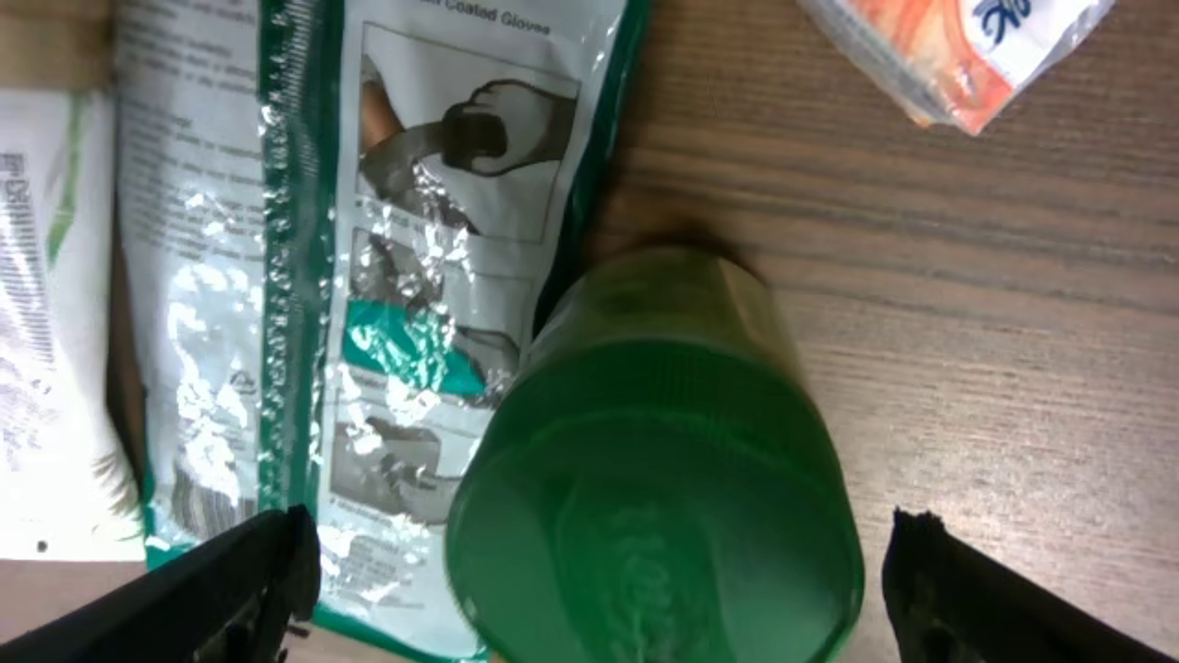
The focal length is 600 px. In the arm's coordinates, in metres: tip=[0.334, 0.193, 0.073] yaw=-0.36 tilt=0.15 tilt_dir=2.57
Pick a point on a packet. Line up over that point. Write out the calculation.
Packet: at (444, 100)
Where the gripper would land: (583, 548)
Offset right in the image ≈ -0.040 m
Offset up in the image ≈ 0.064 m
Image right, in the arm's axes = (cos(yaw), sin(yaw)) = (cos(-0.36), sin(-0.36)) = (0.936, -0.352)
Image up, in the arm's axes = (-sin(yaw), cos(yaw)) = (0.352, 0.936)
Move = offset right × image right + offset up × image up = -0.040 × (0.936, -0.352) + 0.064 × (0.352, 0.936) = (-0.015, 0.074) m
New position = tip + move = (0.334, 0.193) + (-0.015, 0.074) = (0.319, 0.267) m
Distance to move = √((-0.015)² + 0.074²) = 0.076 m
Lined up before the move (within 0.02 m)? 0.076 ≥ 0.02, so no
